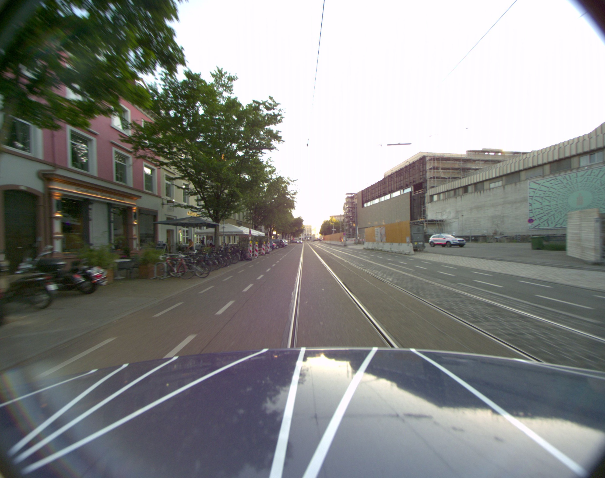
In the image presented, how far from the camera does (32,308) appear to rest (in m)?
4.74

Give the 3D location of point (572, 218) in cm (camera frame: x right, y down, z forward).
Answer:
(1465, -126, 1157)

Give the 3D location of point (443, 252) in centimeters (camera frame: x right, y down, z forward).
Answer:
(1258, 99, 1916)

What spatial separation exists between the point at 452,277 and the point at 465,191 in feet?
127

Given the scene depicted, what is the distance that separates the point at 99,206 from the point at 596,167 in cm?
4380

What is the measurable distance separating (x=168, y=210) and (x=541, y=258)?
24728 mm

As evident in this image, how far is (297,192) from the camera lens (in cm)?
2970

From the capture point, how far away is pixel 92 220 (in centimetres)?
1081

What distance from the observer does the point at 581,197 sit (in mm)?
23695

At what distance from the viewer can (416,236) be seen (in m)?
21.3

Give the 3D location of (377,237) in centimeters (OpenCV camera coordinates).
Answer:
(916, -44, 2652)

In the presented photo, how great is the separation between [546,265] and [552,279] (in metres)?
3.57

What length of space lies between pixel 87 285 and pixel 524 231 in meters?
43.2

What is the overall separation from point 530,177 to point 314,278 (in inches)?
1461

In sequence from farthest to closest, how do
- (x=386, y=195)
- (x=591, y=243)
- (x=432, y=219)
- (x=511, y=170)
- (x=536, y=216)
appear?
(x=386, y=195) > (x=432, y=219) > (x=511, y=170) > (x=536, y=216) > (x=591, y=243)

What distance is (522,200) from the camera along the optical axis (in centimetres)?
2927

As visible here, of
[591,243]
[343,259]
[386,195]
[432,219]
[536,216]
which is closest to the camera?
[591,243]

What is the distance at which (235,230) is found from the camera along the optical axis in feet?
57.3

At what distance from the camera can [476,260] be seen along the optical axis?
13.6m

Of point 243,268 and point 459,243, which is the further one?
point 459,243

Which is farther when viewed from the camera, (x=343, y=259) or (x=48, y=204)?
(x=343, y=259)

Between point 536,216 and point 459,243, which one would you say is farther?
point 536,216

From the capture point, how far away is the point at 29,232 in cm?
845
